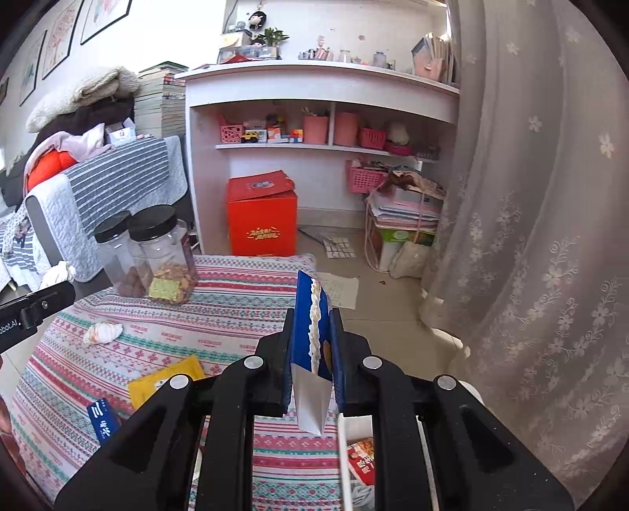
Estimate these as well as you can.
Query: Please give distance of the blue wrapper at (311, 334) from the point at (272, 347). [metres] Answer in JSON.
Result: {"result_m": 0.018}
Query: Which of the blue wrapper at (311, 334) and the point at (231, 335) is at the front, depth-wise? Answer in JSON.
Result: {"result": "blue wrapper at (311, 334)"}
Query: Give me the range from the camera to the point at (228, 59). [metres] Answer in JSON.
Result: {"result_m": 0.513}
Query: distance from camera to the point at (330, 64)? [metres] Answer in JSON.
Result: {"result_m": 0.496}
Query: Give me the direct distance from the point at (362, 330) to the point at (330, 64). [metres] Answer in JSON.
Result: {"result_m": 0.778}
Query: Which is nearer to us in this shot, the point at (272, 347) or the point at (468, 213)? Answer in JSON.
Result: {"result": "point at (272, 347)"}
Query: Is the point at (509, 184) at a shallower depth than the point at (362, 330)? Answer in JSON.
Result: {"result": true}
